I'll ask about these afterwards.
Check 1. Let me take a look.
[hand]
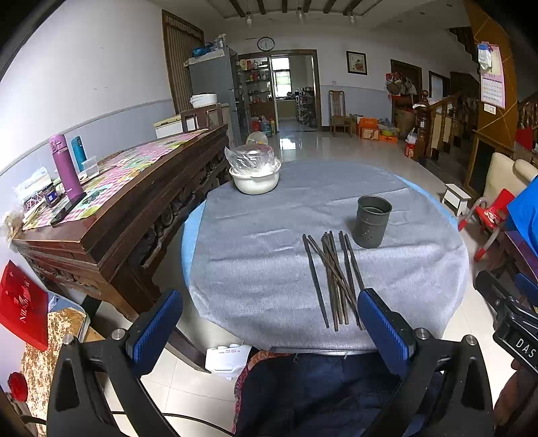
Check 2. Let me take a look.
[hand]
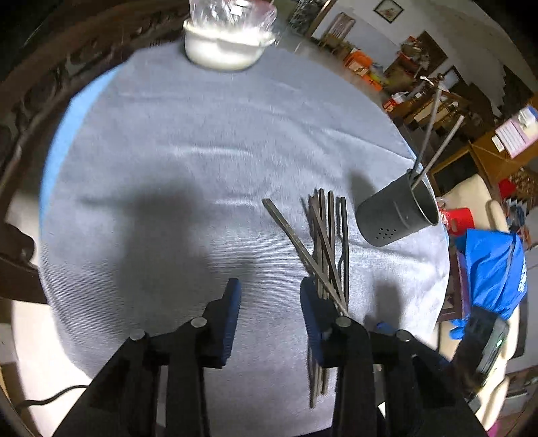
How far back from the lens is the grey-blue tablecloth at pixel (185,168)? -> 0.20 m
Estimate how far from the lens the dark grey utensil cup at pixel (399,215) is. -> 0.20 m
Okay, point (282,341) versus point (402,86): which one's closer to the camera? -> point (282,341)
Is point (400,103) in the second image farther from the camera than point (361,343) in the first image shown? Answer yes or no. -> yes
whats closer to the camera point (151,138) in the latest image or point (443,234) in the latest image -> point (151,138) in the latest image
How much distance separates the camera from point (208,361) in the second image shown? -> 0.07 m
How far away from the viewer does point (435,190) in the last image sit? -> 1.62 m
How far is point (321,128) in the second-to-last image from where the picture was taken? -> 4.23 m
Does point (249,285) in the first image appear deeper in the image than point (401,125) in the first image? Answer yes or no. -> no
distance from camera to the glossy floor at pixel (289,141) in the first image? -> 3.61 m
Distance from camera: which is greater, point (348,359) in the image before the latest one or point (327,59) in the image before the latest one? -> point (327,59) in the image before the latest one
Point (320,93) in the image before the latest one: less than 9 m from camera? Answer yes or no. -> yes
